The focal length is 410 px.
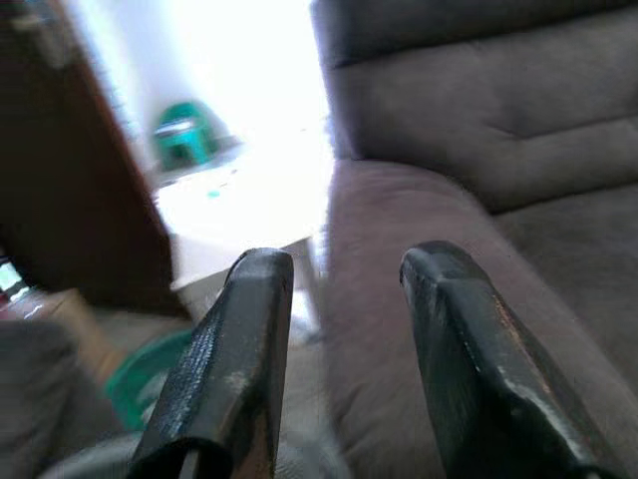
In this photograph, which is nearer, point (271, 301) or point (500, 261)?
point (271, 301)

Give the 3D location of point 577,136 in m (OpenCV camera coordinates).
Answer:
(0.477, -0.185, 0.742)

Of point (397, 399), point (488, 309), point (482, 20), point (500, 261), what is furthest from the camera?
point (482, 20)

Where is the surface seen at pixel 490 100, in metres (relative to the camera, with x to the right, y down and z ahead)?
(0.312, -0.249, 0.735)

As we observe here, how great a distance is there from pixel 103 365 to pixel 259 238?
18.07 inches

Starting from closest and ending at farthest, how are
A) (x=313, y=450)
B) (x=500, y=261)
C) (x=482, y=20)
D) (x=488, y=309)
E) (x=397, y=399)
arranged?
(x=488, y=309) < (x=397, y=399) < (x=313, y=450) < (x=500, y=261) < (x=482, y=20)

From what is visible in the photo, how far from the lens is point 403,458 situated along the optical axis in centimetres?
27.6

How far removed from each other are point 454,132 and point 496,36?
0.639ft

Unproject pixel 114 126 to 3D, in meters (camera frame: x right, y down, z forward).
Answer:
(-0.520, -0.277, 1.012)

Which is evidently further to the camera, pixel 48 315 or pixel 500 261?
pixel 48 315

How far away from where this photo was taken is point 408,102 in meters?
0.732

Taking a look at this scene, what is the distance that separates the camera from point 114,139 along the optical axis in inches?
40.38

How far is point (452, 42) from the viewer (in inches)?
29.13

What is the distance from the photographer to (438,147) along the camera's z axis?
2.425 feet

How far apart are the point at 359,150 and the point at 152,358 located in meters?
0.619

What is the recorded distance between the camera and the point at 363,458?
0.287 m

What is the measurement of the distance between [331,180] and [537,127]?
1.295ft

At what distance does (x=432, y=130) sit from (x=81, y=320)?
2.724 feet

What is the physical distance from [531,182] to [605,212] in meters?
0.129

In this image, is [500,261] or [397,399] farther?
[500,261]

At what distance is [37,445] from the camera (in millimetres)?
416

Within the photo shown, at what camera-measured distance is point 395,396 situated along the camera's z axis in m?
0.295

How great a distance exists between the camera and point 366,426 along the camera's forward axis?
29.3 centimetres
